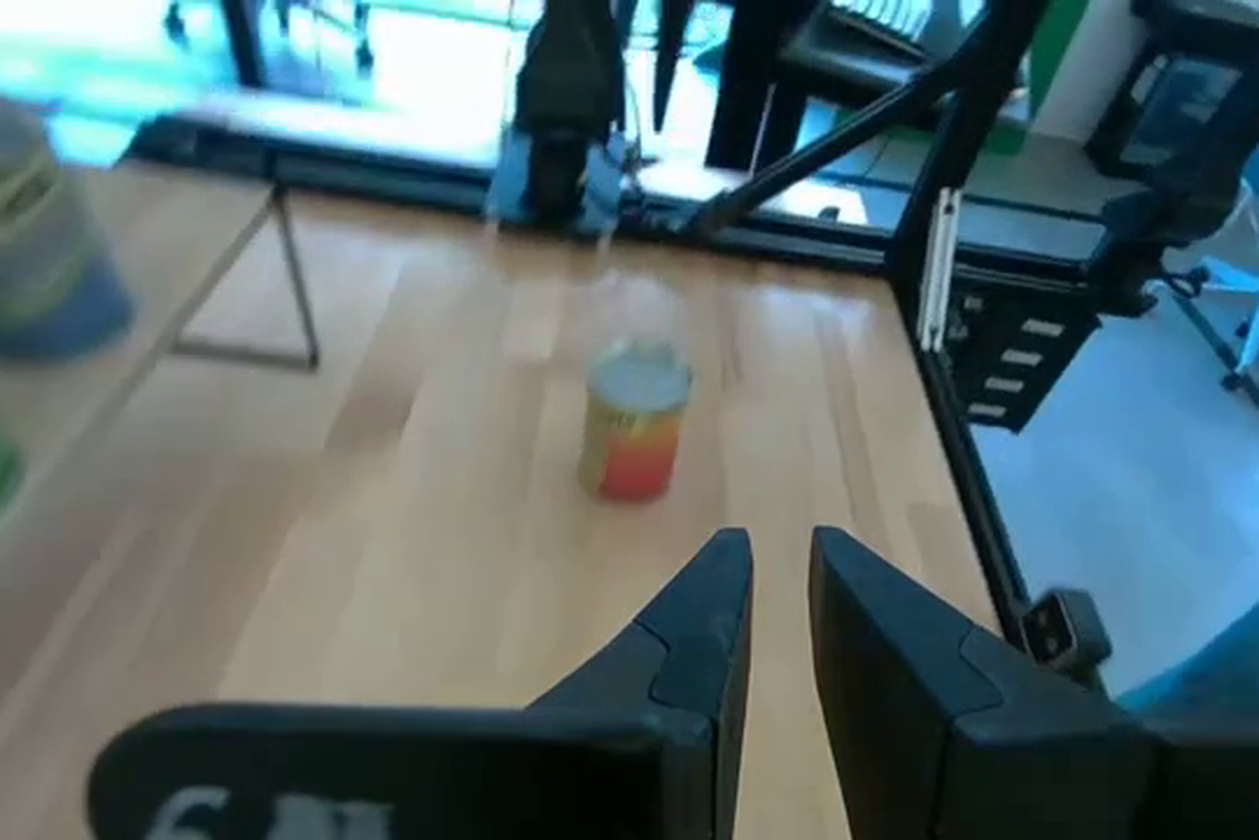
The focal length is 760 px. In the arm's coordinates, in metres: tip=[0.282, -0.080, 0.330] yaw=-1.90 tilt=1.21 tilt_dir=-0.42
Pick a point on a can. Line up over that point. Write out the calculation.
Can: at (637, 374)
Where the gripper would land: below the image
Offset right in the image ≈ -0.006 m
Offset up in the image ≈ 0.314 m
Image right, in the arm's axes = (cos(yaw), sin(yaw)) = (cos(-1.90), sin(-1.90)) = (-0.323, -0.946)
Image up, in the arm's axes = (-sin(yaw), cos(yaw)) = (0.946, -0.323)
Move = offset right × image right + offset up × image up = -0.006 × (-0.323, -0.946) + 0.314 × (0.946, -0.323) = (0.299, -0.096) m
Goal = tip + move = (0.282, -0.080) + (0.299, -0.096) = (0.581, -0.176) m
Distance to move = √(0.299² + (-0.096)²) = 0.314 m
Already lined up (within 0.02 m)? 0.314 ≥ 0.02, so no
